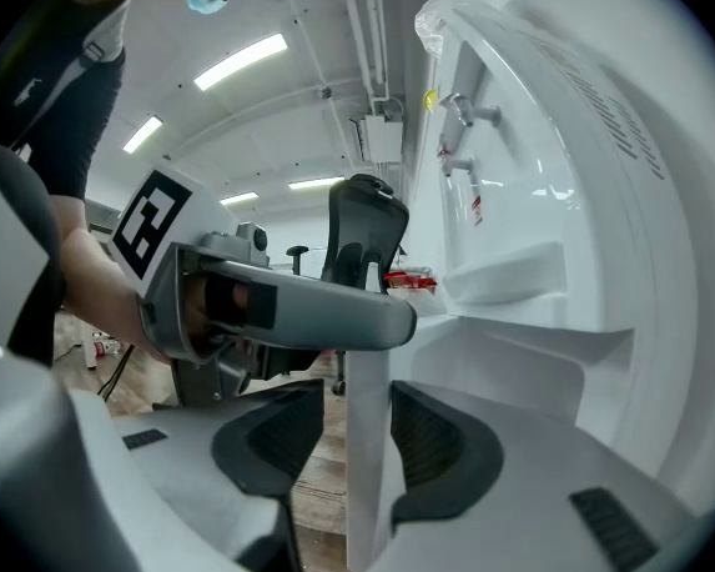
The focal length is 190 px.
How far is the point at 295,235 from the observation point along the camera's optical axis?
15.393 ft

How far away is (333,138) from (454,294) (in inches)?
149.29

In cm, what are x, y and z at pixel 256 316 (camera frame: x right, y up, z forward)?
(-4.6, -1.4, 7.9)

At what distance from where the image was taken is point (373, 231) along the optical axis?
967mm

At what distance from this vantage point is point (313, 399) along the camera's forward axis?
0.088 metres

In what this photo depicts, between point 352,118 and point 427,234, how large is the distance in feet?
6.601

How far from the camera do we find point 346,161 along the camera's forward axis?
11.313 ft

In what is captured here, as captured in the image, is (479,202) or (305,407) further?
(479,202)

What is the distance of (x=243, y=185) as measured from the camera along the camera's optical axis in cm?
387.0

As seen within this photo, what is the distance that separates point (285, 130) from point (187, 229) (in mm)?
3858

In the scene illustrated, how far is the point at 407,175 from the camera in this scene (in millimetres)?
3206

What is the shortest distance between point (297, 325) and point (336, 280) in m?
0.834

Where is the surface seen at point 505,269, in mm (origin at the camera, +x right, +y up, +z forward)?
(116, 13, 124)

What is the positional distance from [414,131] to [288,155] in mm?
2428

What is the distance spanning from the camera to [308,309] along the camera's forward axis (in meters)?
0.084

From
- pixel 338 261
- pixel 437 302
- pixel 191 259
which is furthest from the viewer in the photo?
pixel 338 261

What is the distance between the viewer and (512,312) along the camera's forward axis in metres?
0.133

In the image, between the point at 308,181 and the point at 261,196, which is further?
the point at 261,196

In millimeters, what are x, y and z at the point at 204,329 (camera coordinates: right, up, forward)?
(-81, -23, 82)

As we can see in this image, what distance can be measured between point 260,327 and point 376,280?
872mm

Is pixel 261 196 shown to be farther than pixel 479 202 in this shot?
Yes

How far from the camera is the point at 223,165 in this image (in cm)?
313.2

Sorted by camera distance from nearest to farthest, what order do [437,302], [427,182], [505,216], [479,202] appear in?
[505,216] → [479,202] → [437,302] → [427,182]
